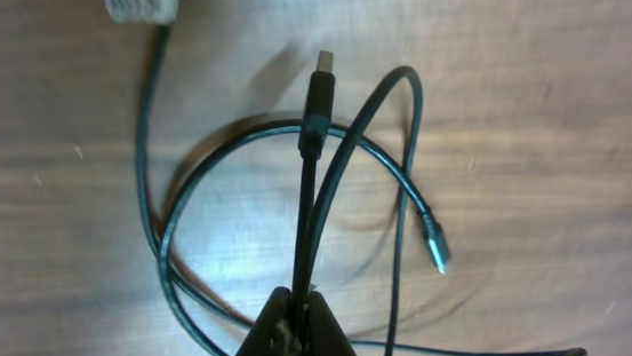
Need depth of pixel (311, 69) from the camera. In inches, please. 5.6 inches
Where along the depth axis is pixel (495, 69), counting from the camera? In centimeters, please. 16.2 centimeters
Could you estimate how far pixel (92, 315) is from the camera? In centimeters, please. 16.9 centimeters
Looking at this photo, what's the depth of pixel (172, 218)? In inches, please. 6.0 inches
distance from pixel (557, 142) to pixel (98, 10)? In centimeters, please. 20.8 centimeters
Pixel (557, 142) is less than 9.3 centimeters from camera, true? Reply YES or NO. NO
